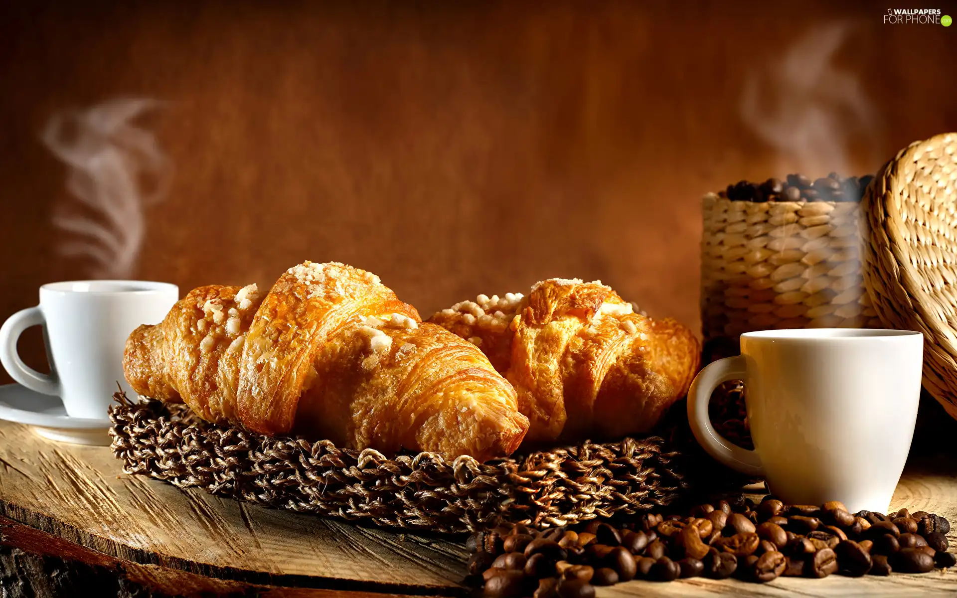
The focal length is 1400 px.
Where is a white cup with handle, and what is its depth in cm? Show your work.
Position in the image: (820, 412)
Opposite edges: (688, 410), (916, 412)
Size in the image = sqrt((916 - 688)^2 + (412 - 410)^2) = 228 px
True size: about 7.9 cm
Distance = focal length * true size / size in the image = 1400 * 7.9 / 228 = 48.5 cm
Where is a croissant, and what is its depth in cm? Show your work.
Position in the image: (327, 368)
Opposite edges: (135, 330), (514, 402)
Size in the image = sqrt((514 - 135)^2 + (402 - 330)^2) = 386 px
True size: about 13.8 cm
Distance = focal length * true size / size in the image = 1400 * 13.8 / 386 = 50.1 cm
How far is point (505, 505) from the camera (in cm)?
45.9
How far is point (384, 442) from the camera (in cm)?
48.6
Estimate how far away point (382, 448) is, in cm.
48.7
